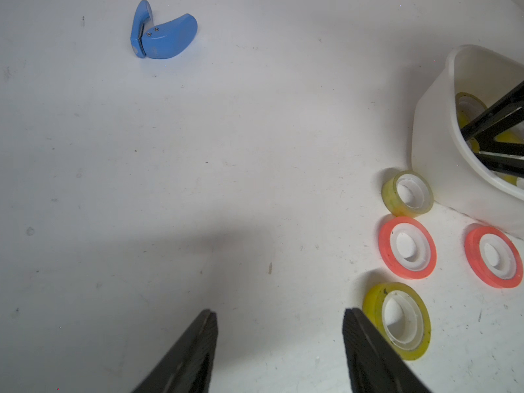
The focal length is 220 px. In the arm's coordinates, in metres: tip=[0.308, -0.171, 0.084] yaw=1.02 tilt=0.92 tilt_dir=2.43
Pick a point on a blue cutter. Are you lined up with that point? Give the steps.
Blue cutter: pixel (161, 34)
Spot straight below the gripper: (261, 310)
Error right in the image: about -0.107 m
Error up in the image: about 0.225 m
Image right, in the arm's axes = (cos(yaw), sin(yaw)) = (cos(1.02), sin(1.02)) = (0.523, 0.852)
Image up, in the arm's axes = (-sin(yaw), cos(yaw)) = (-0.852, 0.523)
Move = error right * image right + error up * image up = -0.107 * (0.523, 0.852) + 0.225 * (-0.852, 0.523) = (-0.248, 0.027) m
Target = tip + move = (0.308, -0.171) + (-0.248, 0.027) = (0.060, -0.144) m
Length of the move = sqrt((-0.248)^2 + 0.027^2) = 0.249 m
Lined up (within 0.02 m)? 0.249 >= 0.02, so no
